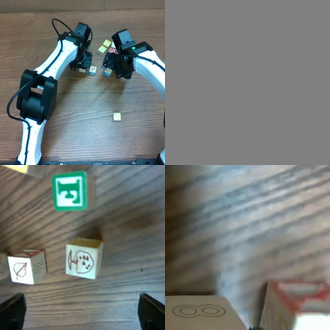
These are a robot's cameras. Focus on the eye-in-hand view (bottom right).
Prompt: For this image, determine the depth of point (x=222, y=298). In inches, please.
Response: 4.5 inches

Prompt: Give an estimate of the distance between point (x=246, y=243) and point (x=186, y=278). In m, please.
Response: 0.030 meters

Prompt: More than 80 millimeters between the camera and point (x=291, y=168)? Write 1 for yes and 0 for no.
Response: 1

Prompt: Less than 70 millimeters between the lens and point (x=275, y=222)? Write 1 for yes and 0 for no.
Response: 0

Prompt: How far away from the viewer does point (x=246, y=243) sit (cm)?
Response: 12.0 centimeters

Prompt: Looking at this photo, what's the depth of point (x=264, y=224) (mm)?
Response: 120 millimeters

